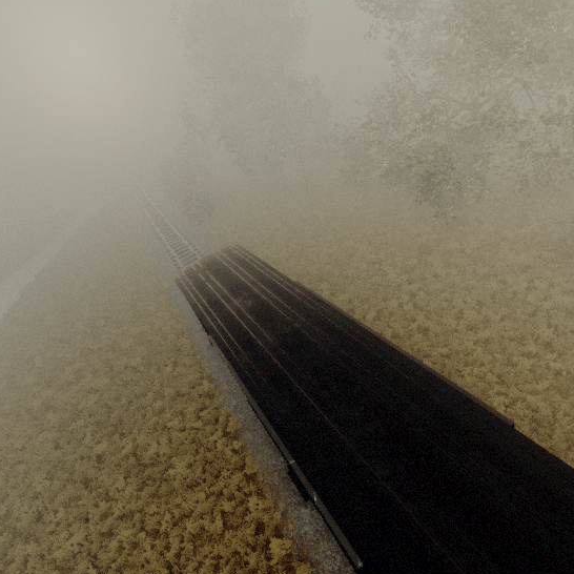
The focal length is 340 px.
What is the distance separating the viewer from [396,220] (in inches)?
947

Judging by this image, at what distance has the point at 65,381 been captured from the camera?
820 inches

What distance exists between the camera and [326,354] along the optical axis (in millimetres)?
8499

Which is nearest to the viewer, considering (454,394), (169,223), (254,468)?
(454,394)

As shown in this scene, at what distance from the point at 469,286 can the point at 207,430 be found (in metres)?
14.1

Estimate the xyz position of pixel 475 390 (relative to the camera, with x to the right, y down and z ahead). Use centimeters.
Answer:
(671, 369, 1209)

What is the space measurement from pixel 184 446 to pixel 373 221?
19.6 m

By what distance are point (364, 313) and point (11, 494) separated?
18496mm

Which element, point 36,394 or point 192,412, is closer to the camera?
point 192,412

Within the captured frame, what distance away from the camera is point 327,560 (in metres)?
9.33

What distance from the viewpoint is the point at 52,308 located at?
100 ft

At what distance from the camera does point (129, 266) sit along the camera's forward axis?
113ft

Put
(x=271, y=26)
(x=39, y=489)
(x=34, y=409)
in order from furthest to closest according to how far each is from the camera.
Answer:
(x=271, y=26) > (x=34, y=409) > (x=39, y=489)

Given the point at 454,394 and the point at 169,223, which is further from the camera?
the point at 169,223

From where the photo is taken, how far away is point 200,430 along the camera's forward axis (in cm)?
1468

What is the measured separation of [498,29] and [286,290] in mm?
13476

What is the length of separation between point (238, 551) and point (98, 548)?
18.1 feet

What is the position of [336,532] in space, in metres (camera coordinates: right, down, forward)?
(0.83, 4.09, 5.57)

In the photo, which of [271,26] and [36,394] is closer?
[36,394]
